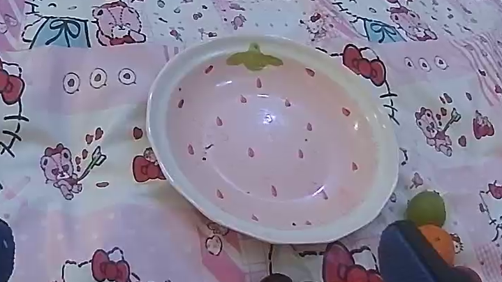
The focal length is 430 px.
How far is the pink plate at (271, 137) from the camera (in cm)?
32.3
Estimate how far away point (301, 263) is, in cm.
26.1
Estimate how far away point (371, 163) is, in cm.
31.5
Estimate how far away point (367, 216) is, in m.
0.269
